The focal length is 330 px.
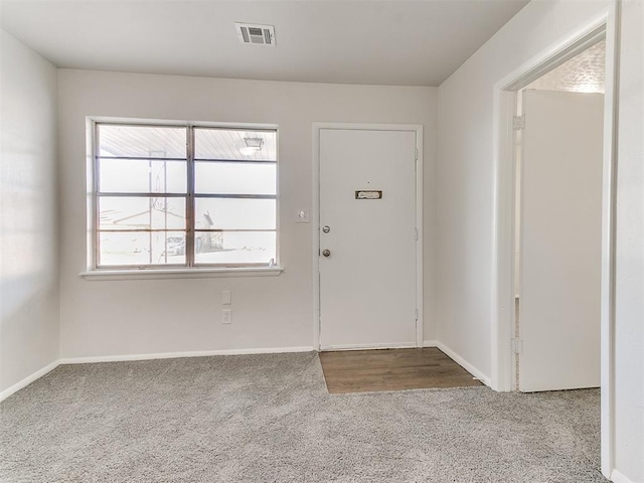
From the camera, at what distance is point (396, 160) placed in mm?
3047

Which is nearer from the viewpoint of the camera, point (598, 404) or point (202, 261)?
point (598, 404)

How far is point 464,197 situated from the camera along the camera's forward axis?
8.68 ft

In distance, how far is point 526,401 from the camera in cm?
212

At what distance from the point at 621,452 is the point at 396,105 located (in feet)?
9.13

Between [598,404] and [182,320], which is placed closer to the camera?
[598,404]

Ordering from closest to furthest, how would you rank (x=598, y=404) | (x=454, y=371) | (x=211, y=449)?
(x=211, y=449)
(x=598, y=404)
(x=454, y=371)

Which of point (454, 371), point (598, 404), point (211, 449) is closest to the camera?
point (211, 449)

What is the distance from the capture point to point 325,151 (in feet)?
9.78

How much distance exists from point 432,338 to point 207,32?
312 centimetres

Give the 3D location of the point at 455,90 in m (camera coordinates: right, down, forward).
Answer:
(1.13, -1.28, 2.78)

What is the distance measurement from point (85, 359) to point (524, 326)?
3.44m

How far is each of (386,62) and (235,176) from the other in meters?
1.59

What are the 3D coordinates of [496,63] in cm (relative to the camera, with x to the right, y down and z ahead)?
(119, -121, 224)

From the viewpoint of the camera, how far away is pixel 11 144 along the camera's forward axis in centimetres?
223

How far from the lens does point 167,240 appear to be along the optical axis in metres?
2.95

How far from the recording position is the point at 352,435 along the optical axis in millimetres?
1778

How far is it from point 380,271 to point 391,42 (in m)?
1.84

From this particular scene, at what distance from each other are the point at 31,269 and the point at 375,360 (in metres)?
2.76

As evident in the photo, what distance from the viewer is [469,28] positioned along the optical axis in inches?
85.4

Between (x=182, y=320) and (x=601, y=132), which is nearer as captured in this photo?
(x=601, y=132)

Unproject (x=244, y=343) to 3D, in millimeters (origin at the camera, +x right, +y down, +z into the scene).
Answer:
(-701, 919, 2953)

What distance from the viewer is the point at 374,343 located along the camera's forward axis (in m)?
3.09
